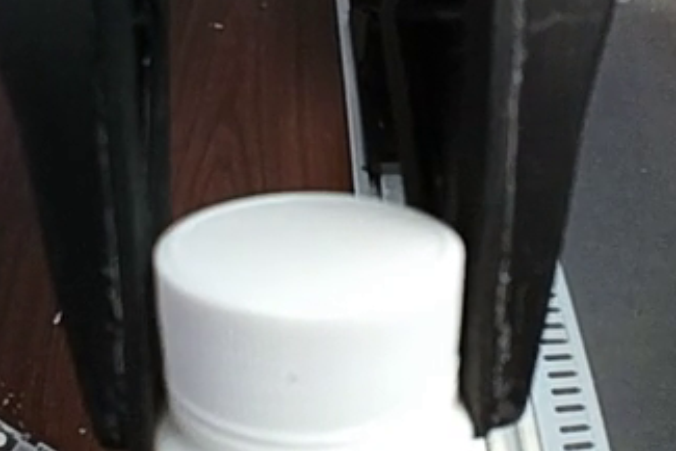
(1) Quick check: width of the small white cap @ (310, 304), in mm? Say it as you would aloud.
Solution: Twenty-six millimetres.
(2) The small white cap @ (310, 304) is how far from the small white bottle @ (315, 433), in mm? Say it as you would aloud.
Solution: Eleven millimetres.
